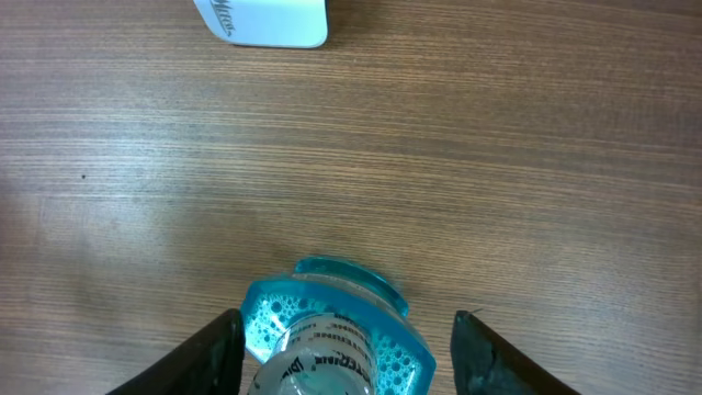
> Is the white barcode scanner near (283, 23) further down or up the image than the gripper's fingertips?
up
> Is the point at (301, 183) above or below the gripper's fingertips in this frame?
above
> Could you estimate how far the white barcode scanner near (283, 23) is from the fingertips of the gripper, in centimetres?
approx 21.8 centimetres
